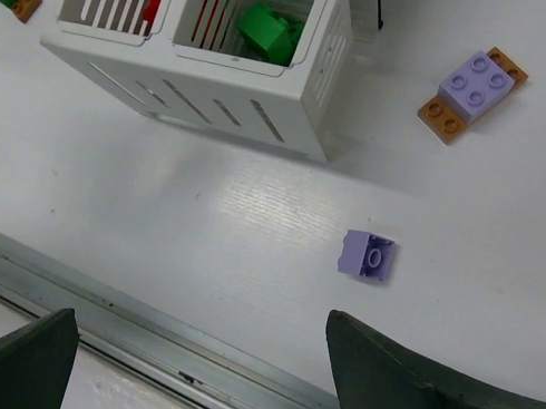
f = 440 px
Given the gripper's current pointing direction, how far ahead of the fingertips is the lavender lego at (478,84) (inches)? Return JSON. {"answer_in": 7.6}
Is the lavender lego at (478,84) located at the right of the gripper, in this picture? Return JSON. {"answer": true}
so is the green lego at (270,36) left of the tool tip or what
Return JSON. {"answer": false}
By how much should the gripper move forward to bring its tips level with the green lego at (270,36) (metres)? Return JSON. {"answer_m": 0.223}
